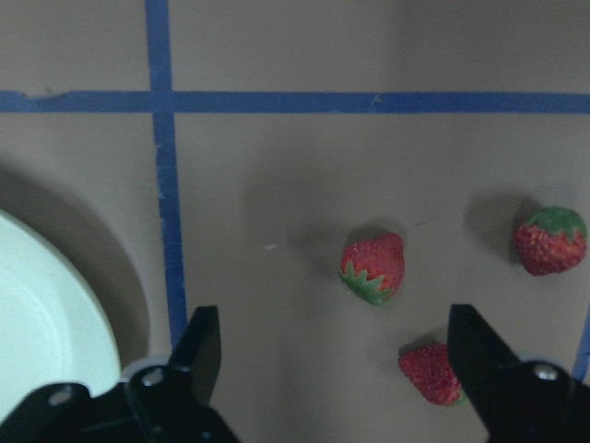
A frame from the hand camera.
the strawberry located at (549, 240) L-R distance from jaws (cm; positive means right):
10.5
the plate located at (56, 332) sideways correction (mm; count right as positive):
-140
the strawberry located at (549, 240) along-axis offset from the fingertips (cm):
5.2
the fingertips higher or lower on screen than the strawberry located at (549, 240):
lower
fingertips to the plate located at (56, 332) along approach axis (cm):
5.5
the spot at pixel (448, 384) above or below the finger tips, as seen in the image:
below
